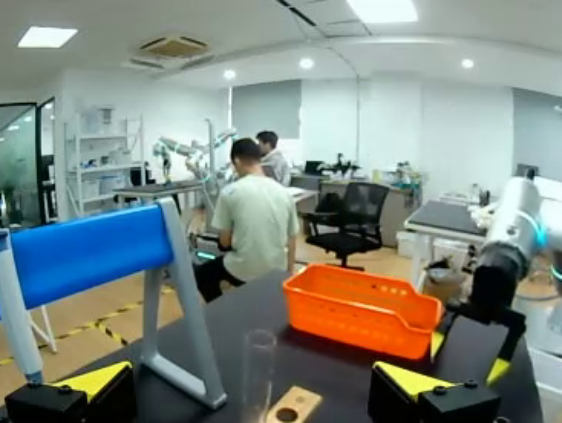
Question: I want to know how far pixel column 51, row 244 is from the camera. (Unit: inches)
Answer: 9.6 in.

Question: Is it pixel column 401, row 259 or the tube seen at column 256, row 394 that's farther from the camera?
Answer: Pixel column 401, row 259.

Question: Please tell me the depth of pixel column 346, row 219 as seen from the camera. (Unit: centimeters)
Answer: 301.7 cm.

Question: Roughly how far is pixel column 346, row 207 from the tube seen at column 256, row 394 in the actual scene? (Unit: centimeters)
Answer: 297.0 cm.

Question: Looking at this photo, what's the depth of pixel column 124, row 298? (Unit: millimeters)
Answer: 2280 mm.

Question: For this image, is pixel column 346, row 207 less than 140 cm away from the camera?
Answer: No.

